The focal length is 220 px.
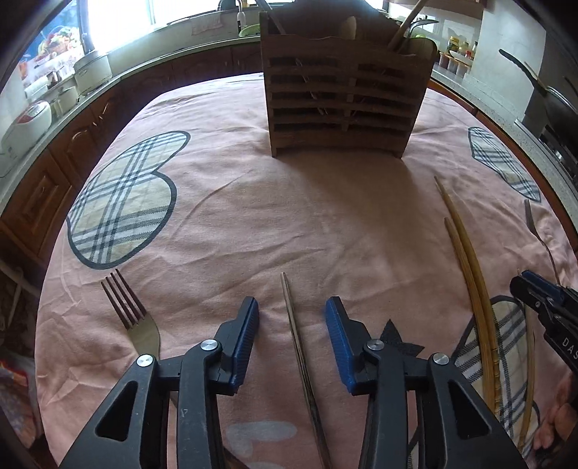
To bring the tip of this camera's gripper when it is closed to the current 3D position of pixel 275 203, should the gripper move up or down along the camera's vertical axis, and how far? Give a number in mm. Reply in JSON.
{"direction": "up", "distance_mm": 66}

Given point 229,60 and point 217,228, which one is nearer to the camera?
point 217,228

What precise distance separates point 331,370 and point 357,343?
0.137 ft

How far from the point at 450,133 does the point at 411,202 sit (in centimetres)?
22.4

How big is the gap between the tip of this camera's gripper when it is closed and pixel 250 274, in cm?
3.2

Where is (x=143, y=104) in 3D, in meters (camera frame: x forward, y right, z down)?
(0.937, -0.827, -0.798)

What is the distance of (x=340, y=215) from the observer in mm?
171

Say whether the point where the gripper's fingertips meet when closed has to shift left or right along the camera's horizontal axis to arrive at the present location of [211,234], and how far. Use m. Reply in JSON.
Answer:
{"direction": "left", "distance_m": 0.057}

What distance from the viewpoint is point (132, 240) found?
165 mm

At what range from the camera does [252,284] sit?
143 millimetres

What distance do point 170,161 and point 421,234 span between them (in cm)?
26.1

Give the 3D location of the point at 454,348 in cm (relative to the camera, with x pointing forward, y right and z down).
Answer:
(10.8, 11.0, 7.0)

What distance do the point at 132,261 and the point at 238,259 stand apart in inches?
3.64

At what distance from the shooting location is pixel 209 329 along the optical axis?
4.95 inches

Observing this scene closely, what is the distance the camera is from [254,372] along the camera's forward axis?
0.365 feet

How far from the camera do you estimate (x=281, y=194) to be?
18.5cm

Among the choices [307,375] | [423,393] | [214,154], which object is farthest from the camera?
[214,154]

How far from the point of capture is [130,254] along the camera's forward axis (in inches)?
6.18

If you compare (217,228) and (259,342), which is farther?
(217,228)

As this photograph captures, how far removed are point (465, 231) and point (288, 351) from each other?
0.175m

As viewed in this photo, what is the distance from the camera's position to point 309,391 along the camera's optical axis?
10.4 cm

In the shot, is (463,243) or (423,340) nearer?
(423,340)

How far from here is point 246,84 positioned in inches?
13.99

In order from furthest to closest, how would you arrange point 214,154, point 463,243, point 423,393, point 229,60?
point 229,60
point 214,154
point 463,243
point 423,393

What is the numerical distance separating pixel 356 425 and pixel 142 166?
1.033ft

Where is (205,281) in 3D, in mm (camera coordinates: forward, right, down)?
(145, -55, 26)

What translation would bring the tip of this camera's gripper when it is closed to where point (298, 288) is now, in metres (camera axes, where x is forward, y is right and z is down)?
(0.010, 0.007, -0.006)
